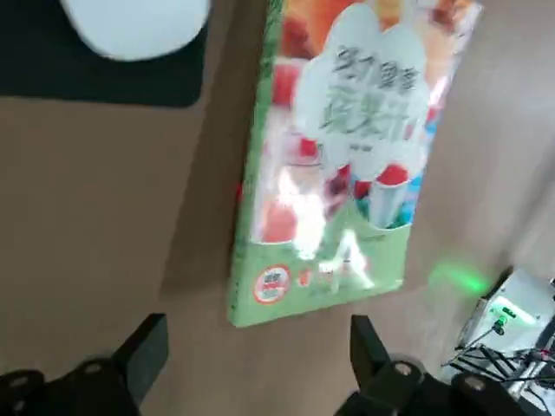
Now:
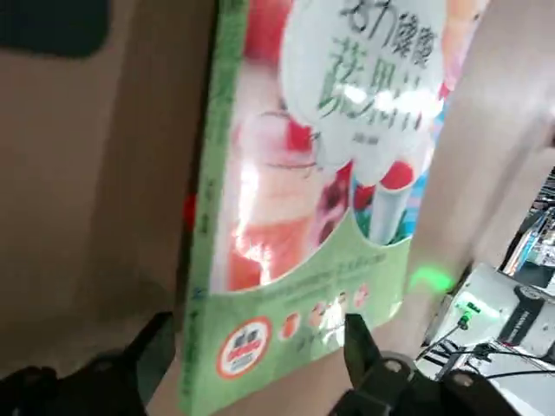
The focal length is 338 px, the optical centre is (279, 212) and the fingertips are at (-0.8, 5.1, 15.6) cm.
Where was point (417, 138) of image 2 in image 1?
[409, 146]
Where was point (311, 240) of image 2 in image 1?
[320, 216]
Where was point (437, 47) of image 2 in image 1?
[421, 79]
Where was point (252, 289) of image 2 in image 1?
[276, 244]
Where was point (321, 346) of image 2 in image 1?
[330, 298]
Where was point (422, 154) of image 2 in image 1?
[416, 159]
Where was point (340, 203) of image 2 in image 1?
[342, 192]
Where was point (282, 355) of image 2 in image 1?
[300, 297]
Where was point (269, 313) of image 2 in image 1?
[289, 264]
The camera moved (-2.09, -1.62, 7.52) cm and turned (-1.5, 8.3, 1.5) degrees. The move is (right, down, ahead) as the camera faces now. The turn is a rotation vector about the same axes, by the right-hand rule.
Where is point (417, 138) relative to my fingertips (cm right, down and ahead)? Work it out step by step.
In image 1: (409, 146)
Lens distortion: small
Corrected for the turn = (409, 146) rotated by (1.5, -8.3, -1.5) degrees = (354, 137)
Parallax in x = 354 - 417 = -63 px
Pixels from centre = 354 - 279 = 75 px
Depth = (focal length · move right - pixels from centre · move ahead) / parallax = (338 · (-2.09) - 75 · 7.52) / (-63) = (-706.42 - 564) / (-63) = -1270.42 / (-63) = 20.2 cm
Right of the camera = (x - centre x) · depth / focal length = (417 - 279) · 20.2 / 338 = 8.2 cm
Down from the camera = (y - centre y) · depth / focal length = (138 - 212) · 20.2 / 338 = -4.4 cm
Offset = (right, down, depth) - fingertips = (8.2, -4.4, 20.2) - (-0.8, 5.1, 15.6) = (9.0, -9.5, 4.6) cm
Is that point where the fingertips would close? no
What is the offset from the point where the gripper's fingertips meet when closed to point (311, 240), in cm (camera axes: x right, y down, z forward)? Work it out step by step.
In image 1: (320, 216)
Lens distortion: small
Corrected for the turn = (320, 216) rotated by (1.5, -8.3, -1.5) degrees = (271, 207)
Parallax in x = 271 - 311 = -40 px
Pixels from centre = 271 - 279 = -8 px
Depth = (focal length · move right - pixels from centre · move ahead) / parallax = (338 · (-2.09) - (-8) · 7.52) / (-40) = (-706.42 - (-60.16)) / (-40) = -646.26 / (-40) = 16.2 cm
Right of the camera = (x - centre x) · depth / focal length = (311 - 279) · 16.2 / 338 = 1.5 cm
Down from the camera = (y - centre y) · depth / focal length = (240 - 212) · 16.2 / 338 = 1.3 cm
Offset = (right, down, depth) - fingertips = (1.5, 1.3, 16.2) - (-0.8, 5.1, 15.6) = (2.3, -3.8, 0.6) cm
Is that point where the fingertips would close? no
